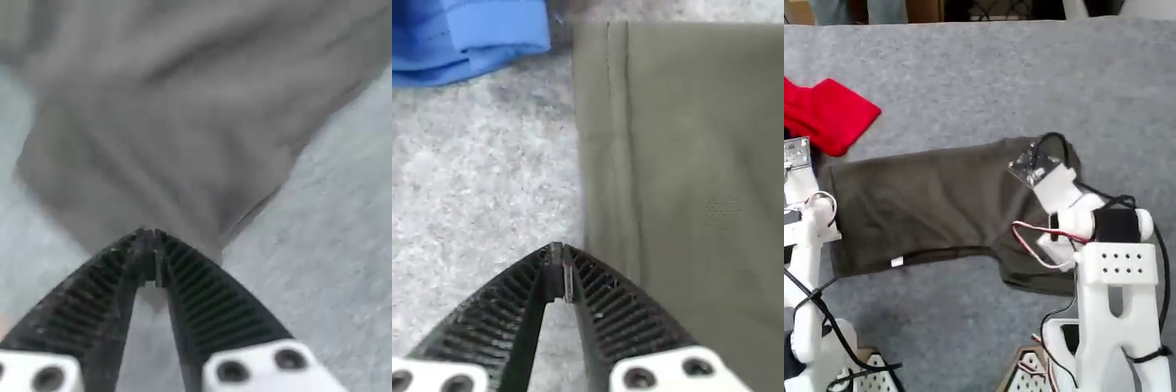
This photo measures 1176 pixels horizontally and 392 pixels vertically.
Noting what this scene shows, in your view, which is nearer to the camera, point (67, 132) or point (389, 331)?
point (67, 132)

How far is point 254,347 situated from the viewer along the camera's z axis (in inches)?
3.16

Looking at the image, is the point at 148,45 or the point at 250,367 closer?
the point at 250,367

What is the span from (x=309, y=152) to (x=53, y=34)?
0.146 metres

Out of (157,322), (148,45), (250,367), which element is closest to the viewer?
(250,367)

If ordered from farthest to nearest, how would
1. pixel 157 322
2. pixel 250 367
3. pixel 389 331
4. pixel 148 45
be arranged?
pixel 389 331, pixel 157 322, pixel 148 45, pixel 250 367

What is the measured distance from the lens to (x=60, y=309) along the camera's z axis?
0.295 ft

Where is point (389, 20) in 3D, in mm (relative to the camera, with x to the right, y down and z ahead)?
(102, -92, 200)

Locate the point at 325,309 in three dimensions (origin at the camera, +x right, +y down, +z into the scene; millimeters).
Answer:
(82, 72, 244)

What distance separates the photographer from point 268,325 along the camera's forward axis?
88mm

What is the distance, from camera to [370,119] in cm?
21.4

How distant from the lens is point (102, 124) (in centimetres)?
18.4

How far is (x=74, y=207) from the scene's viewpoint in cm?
19.3

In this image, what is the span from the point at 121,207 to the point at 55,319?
0.374ft

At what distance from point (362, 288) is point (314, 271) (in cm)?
3.7

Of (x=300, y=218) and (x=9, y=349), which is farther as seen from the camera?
(x=300, y=218)

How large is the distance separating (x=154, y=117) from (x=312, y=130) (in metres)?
0.088

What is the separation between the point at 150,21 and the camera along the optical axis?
177mm

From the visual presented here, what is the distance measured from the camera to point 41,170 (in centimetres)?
18.4

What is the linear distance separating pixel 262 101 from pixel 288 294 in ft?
0.391

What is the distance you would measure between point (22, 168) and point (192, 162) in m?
0.087

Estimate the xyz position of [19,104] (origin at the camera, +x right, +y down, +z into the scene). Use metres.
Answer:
(-0.085, -0.044, 0.175)

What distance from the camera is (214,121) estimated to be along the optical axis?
0.642 ft
